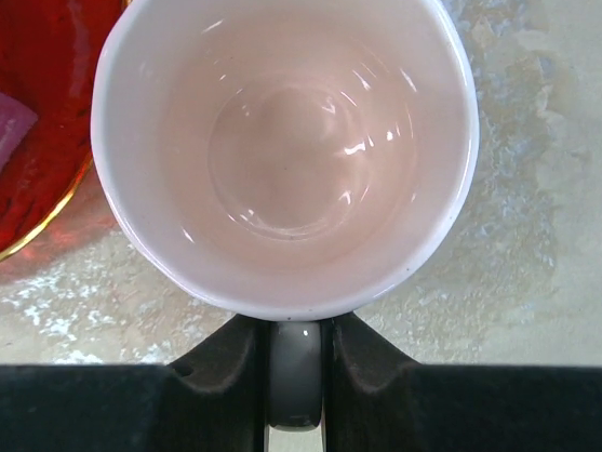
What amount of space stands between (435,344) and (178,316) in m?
0.127

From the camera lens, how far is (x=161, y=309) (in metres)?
0.205

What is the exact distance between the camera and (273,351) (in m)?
0.103

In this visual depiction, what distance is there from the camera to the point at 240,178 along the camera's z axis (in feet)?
0.441

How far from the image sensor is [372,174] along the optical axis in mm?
130

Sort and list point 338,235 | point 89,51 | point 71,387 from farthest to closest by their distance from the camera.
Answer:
1. point 89,51
2. point 338,235
3. point 71,387

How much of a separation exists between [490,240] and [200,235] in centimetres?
15.1

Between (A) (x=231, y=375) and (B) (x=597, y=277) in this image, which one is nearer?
(A) (x=231, y=375)

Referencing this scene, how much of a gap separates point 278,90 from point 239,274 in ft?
0.195

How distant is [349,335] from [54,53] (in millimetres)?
193

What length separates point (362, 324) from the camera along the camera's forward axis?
0.333 ft

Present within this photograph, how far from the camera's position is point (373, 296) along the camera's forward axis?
0.097 meters

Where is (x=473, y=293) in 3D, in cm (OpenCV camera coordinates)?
(8.5, 3.3, 20.8)

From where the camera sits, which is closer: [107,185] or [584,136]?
[107,185]

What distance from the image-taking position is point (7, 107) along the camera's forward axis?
179 millimetres

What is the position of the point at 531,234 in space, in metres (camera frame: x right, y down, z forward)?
(0.113, 0.004, 0.208)

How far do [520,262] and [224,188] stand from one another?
6.09 inches

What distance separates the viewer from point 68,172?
0.640ft

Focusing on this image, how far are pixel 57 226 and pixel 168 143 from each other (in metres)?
0.120

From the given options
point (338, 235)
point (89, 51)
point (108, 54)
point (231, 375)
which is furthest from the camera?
point (89, 51)

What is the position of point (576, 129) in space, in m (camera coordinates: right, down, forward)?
(0.134, -0.047, 0.207)

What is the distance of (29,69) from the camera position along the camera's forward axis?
0.197 metres
